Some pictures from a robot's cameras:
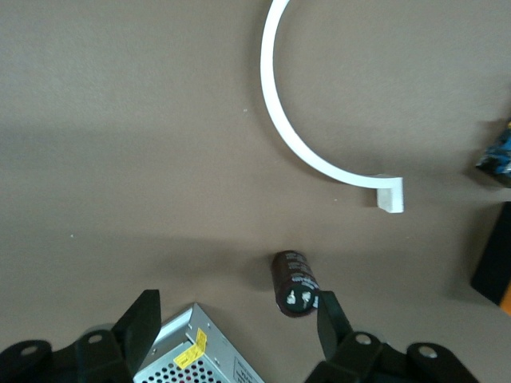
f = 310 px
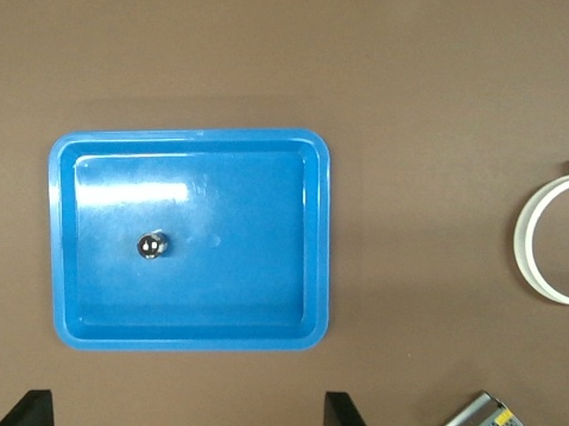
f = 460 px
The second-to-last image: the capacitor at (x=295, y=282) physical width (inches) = 1.1
